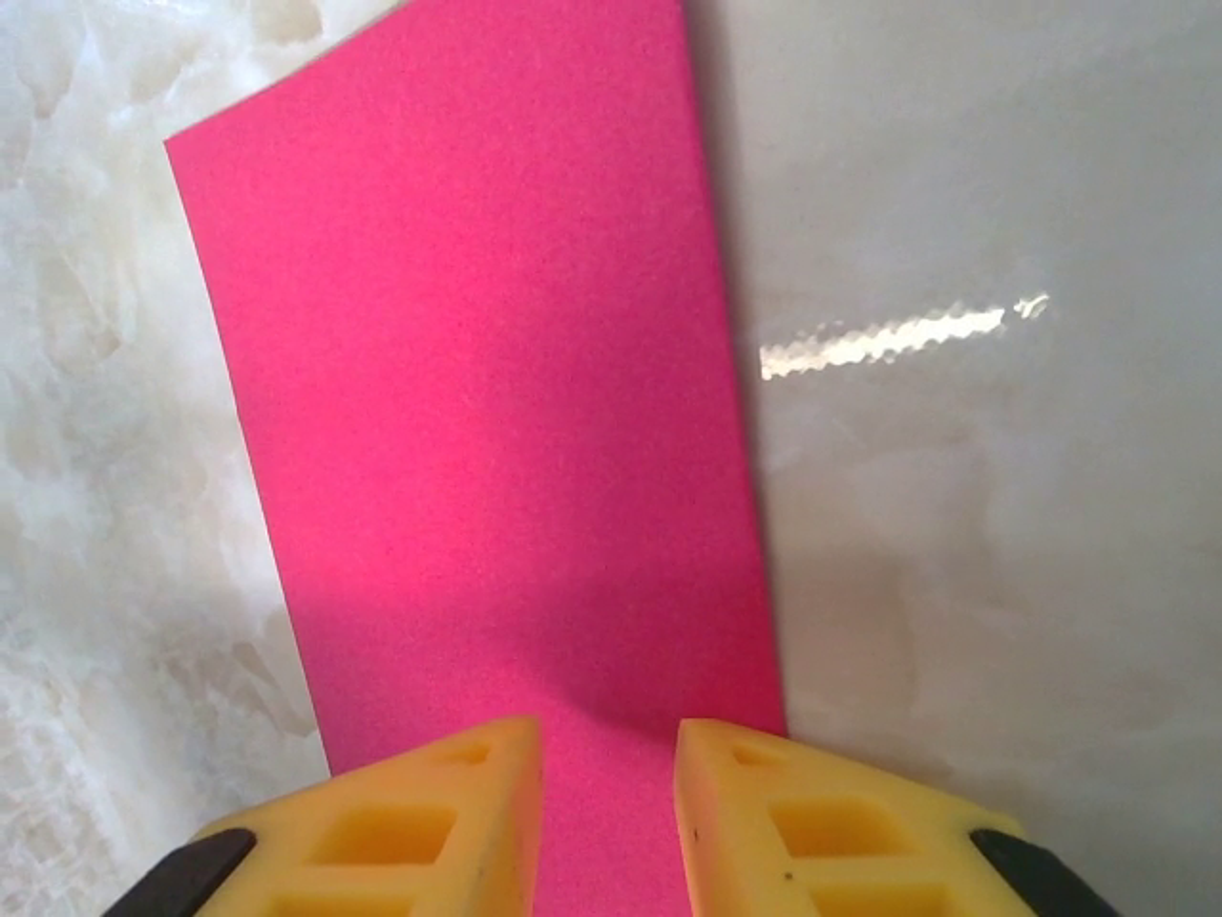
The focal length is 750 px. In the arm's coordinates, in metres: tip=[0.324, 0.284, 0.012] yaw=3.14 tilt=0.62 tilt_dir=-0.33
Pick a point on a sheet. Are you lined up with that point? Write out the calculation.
Sheet: pixel (497, 383)
Where the gripper would land, going straight down: (629, 738)
Gap right in the picture ≈ -0.019 m
Gap up in the picture ≈ 0.045 m
Picture right, in the arm's axes = (cos(yaw), sin(yaw)) = (cos(3.14), sin(3.14)) = (-1.000, 0.002)
Picture up, in the arm's axes = (-sin(yaw), cos(yaw)) = (-0.002, -1.000)
Move = gap right * picture right + gap up * picture up = -0.019 * (-1.000, 0.002) + 0.045 * (-0.002, -1.000) = (0.019, -0.045) m
Goal = tip + move = (0.324, 0.284) + (0.019, -0.045) = (0.343, 0.239) m
Length of the move = sqrt(0.019^2 + (-0.045)^2) = 0.049 m
Lined up (within 0.02 m)? 0.049 >= 0.02, so no
